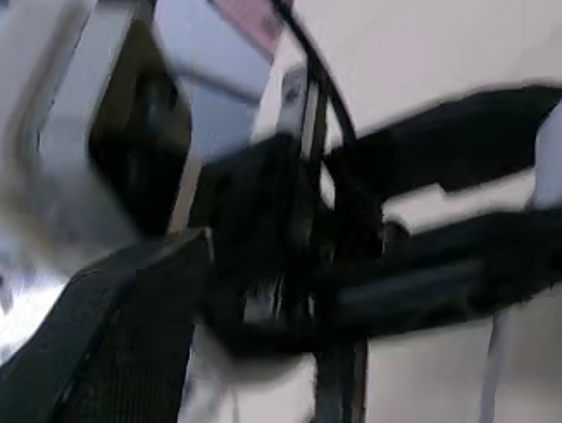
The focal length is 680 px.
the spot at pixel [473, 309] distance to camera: 13.8 cm
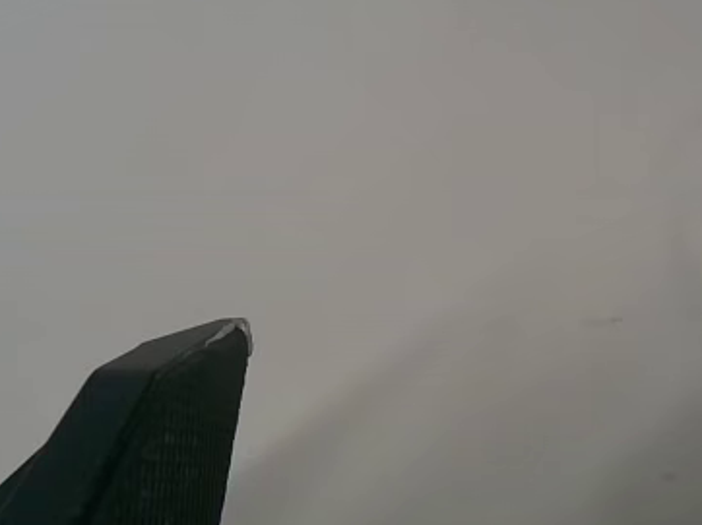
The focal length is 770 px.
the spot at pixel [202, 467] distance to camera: 8.7 cm
